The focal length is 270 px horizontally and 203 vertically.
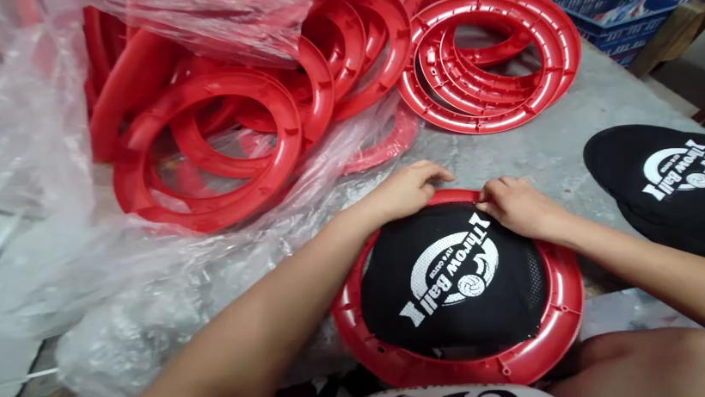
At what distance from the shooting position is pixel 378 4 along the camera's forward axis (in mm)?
391

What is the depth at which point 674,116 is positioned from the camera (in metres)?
0.328

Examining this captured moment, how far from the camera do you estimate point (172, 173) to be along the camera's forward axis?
1.859 ft

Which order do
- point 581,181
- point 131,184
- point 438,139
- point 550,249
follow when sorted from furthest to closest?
point 131,184
point 438,139
point 581,181
point 550,249

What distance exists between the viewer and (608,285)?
0.867 feet

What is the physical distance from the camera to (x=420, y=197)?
1.011ft

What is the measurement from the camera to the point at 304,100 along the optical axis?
1.588ft

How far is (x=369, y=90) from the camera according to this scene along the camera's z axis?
0.409 m

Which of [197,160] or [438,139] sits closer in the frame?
[438,139]

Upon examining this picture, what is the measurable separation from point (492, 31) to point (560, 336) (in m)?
0.816

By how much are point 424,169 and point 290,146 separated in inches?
6.84

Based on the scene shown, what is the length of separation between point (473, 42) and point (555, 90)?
0.328m

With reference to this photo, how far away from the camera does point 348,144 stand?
1.348 feet

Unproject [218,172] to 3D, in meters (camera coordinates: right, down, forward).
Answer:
(-0.195, -0.057, 0.504)

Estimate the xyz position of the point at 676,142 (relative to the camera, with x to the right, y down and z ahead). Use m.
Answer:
(0.511, -0.116, 0.297)

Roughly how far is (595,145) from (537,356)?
40.1 cm

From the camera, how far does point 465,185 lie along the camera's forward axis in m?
0.389

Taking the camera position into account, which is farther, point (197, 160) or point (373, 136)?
point (197, 160)

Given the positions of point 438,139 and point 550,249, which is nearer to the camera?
point 550,249

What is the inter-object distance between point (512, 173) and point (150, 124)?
22.46 inches

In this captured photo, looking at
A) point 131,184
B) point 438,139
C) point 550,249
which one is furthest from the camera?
point 131,184

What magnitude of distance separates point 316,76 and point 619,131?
0.508 m

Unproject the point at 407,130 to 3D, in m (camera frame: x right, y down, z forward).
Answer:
(0.093, -0.154, 0.448)
